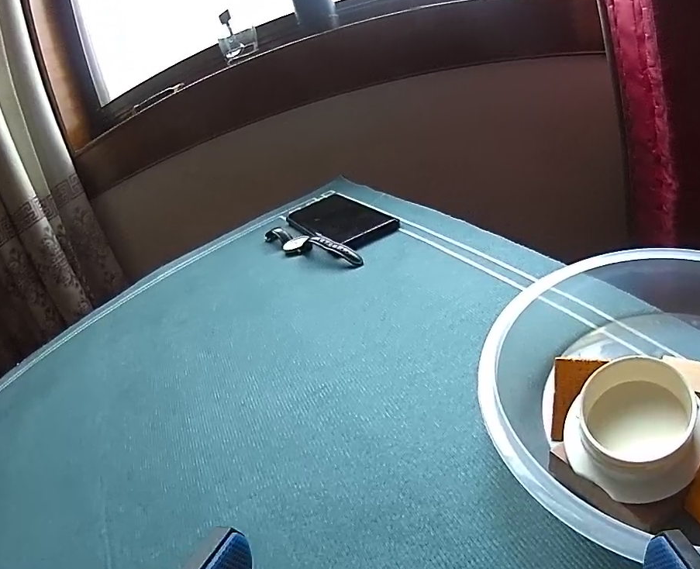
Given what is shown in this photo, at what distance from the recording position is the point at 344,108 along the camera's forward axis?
2.518ft

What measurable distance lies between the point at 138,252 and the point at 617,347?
0.962 m

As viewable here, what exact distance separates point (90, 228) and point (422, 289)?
0.843 m

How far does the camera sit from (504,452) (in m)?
0.176

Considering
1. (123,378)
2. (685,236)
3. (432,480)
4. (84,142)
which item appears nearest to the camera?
(432,480)

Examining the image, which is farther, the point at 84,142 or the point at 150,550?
the point at 84,142

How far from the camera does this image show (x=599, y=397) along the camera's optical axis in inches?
6.94

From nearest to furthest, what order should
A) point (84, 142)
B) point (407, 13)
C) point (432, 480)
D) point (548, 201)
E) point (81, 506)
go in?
1. point (432, 480)
2. point (81, 506)
3. point (407, 13)
4. point (548, 201)
5. point (84, 142)

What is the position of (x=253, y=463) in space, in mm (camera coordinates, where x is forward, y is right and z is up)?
(265, -60, -102)

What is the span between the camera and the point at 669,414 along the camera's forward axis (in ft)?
0.507

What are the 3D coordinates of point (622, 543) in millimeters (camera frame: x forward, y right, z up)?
(123, 90, -84)

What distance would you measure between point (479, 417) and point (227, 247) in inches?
17.71

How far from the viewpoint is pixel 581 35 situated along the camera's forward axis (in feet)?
2.059

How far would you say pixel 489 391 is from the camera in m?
0.208

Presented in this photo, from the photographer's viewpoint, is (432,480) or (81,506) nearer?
(432,480)

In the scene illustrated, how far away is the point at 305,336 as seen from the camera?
1.199 feet

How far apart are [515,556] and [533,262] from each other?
248 mm

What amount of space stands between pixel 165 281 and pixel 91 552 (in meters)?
0.384

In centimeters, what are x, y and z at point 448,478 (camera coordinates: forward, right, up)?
(21.2, 4.6, -9.3)

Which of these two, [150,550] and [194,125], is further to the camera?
[194,125]

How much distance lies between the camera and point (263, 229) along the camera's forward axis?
619mm

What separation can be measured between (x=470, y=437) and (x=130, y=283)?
97.4 centimetres

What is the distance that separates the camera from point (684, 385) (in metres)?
0.153
